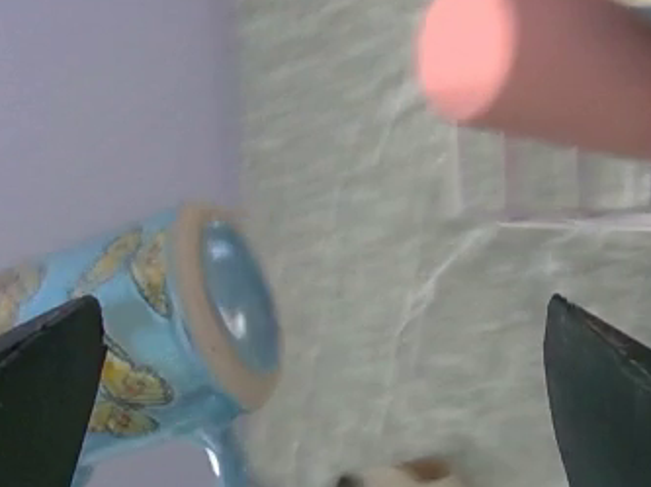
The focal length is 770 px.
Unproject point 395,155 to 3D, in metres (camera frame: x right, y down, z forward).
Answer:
(0.060, -0.075, 0.653)

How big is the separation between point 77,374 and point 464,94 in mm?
209

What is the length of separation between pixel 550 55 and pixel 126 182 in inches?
27.71

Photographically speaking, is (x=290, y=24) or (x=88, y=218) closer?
(x=290, y=24)

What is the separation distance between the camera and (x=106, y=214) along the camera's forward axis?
902mm

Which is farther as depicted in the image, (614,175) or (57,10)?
(57,10)

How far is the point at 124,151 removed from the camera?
35.74 inches

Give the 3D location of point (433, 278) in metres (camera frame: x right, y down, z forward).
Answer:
(0.086, 0.028, 0.618)

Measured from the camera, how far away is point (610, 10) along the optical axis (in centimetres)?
29.4

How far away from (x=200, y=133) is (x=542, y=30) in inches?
28.05

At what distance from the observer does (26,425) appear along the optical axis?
0.116 m

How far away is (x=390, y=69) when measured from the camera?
2.147 ft

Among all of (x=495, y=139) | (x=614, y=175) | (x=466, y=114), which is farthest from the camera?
(x=495, y=139)

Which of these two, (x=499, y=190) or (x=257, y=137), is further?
(x=257, y=137)

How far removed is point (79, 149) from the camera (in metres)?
0.885

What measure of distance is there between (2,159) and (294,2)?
361 mm

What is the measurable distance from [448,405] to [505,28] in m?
0.393

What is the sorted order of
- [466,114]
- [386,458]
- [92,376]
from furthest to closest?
[386,458]
[466,114]
[92,376]

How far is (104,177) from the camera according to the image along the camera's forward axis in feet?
2.950

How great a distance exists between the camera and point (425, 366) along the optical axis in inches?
25.04

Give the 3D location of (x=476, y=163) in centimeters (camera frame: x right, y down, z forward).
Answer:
(11.1, -6.0, 56.4)

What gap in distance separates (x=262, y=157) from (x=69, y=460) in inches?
30.41

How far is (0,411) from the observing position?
0.354 ft
